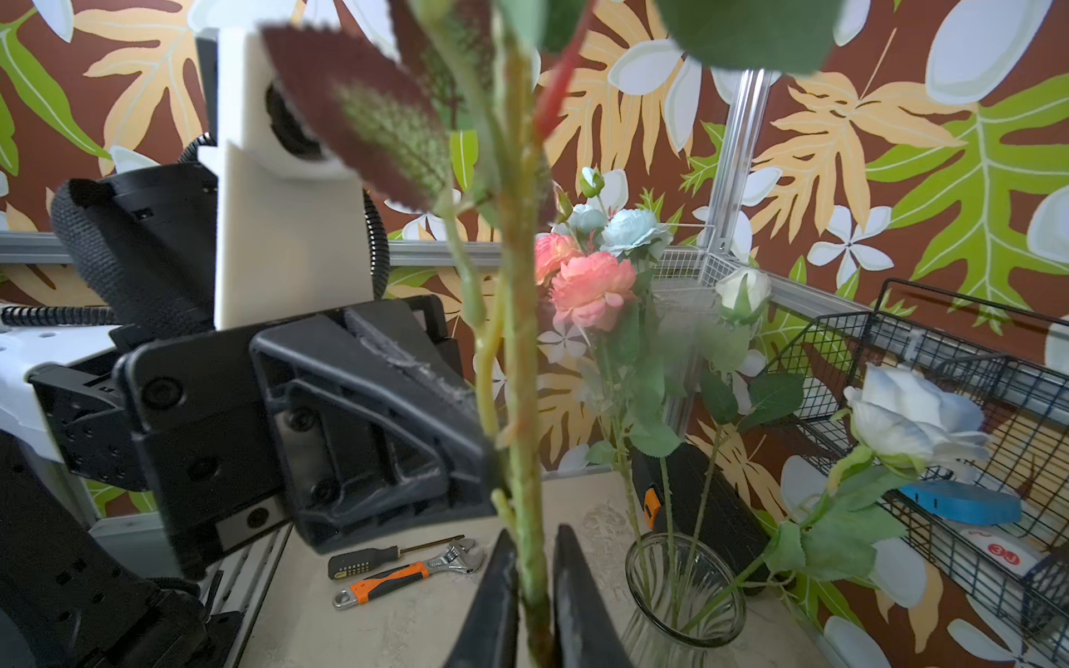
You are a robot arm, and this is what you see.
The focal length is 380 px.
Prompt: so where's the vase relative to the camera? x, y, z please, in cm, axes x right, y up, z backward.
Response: [12.2, -21.8, -33.3]

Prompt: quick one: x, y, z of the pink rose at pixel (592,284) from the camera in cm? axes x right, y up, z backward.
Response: [4.7, 3.6, -29.4]

